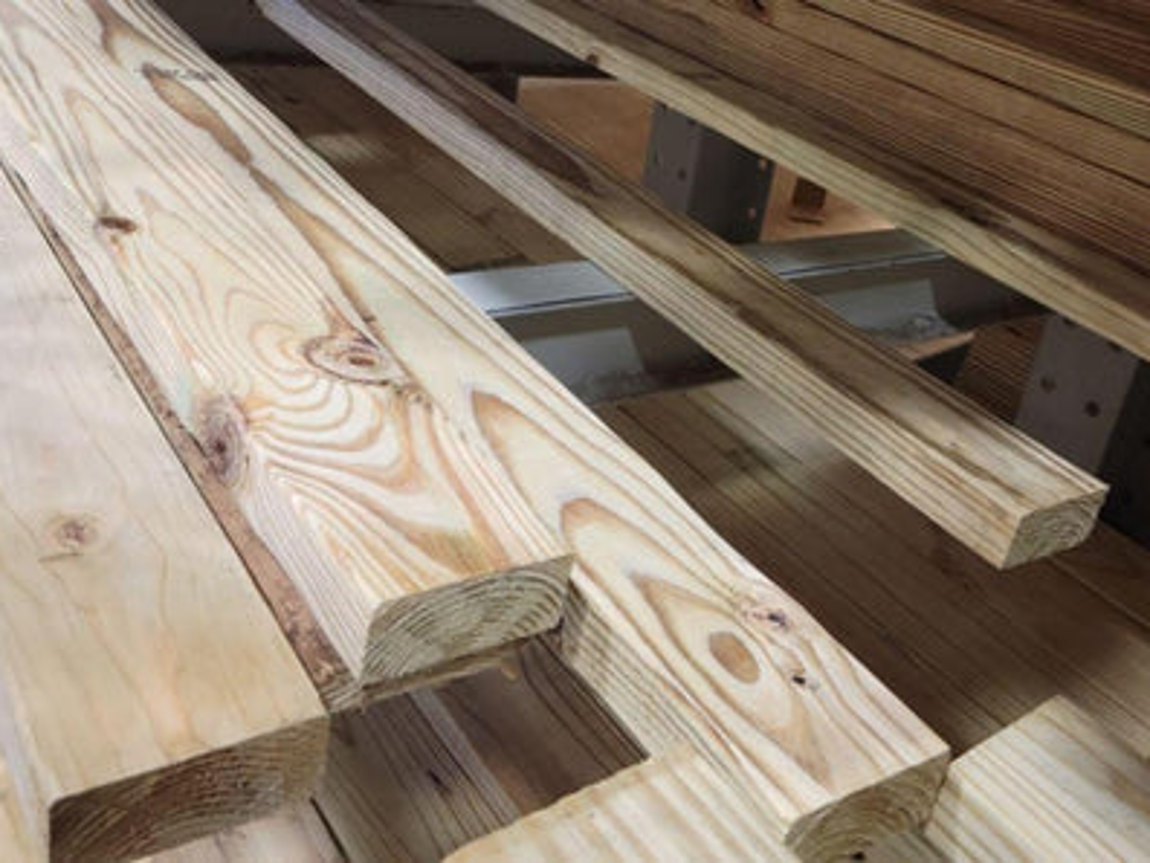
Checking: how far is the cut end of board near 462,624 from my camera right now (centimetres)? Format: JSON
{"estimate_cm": 74.1}
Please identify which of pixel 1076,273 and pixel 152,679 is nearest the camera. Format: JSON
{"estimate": "pixel 152,679"}
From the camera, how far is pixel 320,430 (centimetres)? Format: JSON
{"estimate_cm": 79.4}
